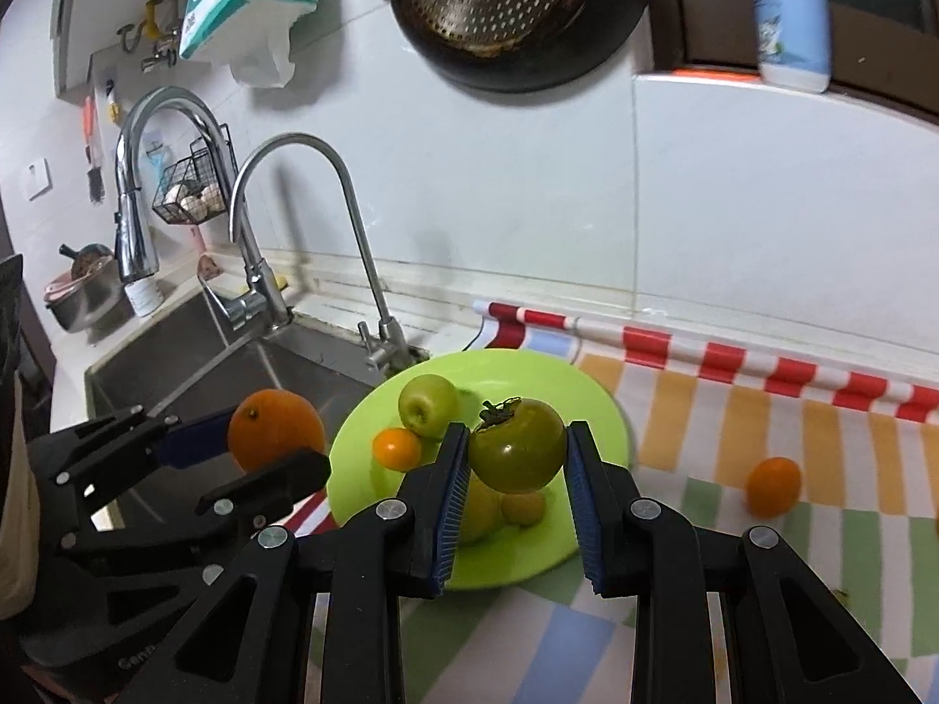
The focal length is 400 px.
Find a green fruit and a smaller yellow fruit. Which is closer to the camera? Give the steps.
Green fruit: pixel (516, 451), depth ≈ 10.7 cm
Smaller yellow fruit: pixel (523, 510), depth ≈ 22.3 cm
Comparison: 10.7 < 22.3
Closer to the camera: green fruit
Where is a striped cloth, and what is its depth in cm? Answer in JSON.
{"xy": [538, 652], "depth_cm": 16.4}
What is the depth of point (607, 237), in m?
0.334
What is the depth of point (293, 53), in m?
0.366
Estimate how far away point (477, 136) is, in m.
0.335
